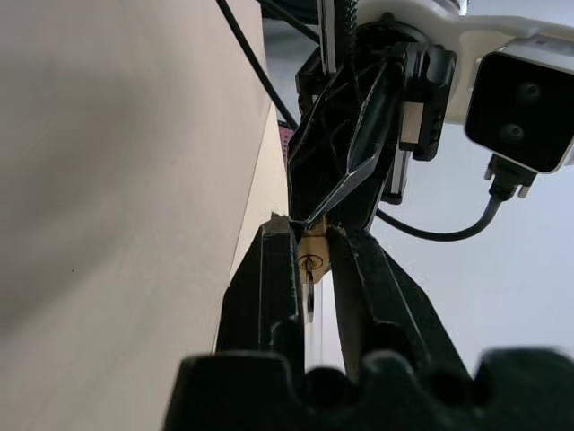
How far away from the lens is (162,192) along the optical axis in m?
0.241

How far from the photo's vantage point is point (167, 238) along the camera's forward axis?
0.248 m

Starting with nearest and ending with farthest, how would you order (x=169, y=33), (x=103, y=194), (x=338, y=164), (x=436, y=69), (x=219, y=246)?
(x=338, y=164) → (x=436, y=69) → (x=103, y=194) → (x=169, y=33) → (x=219, y=246)

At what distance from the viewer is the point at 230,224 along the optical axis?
391 millimetres

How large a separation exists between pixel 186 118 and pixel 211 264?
0.134 metres

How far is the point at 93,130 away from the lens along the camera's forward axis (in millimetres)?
172

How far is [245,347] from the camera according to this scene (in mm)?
64

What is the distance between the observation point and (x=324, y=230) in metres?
0.102

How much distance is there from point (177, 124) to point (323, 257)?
196mm

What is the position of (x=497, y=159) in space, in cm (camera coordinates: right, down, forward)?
(9.7, -2.5, 15.9)

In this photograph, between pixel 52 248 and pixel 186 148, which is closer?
pixel 52 248

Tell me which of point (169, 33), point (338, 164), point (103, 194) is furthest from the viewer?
point (169, 33)

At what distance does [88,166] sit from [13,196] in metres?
0.043

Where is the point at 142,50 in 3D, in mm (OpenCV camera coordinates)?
(-85, -100, 213)

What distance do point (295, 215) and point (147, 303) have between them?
0.165m

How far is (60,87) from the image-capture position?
15.0 centimetres

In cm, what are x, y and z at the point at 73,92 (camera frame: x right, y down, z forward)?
(-9.4, -5.5, 15.8)

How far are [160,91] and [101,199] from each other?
95 mm

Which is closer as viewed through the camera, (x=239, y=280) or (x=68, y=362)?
(x=239, y=280)

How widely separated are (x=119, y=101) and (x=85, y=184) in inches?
2.13

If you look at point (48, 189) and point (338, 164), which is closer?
point (338, 164)

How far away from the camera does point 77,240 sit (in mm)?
162

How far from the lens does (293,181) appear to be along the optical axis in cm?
10.1
